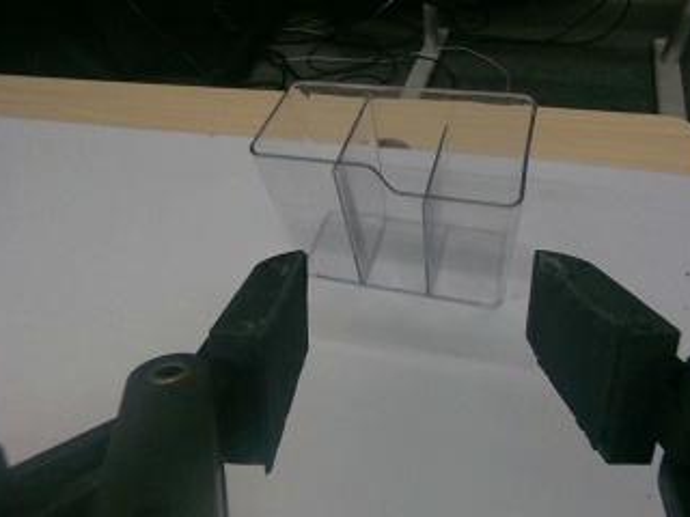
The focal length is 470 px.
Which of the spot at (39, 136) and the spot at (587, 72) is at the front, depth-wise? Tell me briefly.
The spot at (39, 136) is nearer the lens.

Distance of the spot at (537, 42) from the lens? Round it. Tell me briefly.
It's roughly 159 centimeters from the lens.

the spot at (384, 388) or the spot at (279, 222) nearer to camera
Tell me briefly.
The nearer one is the spot at (384, 388).

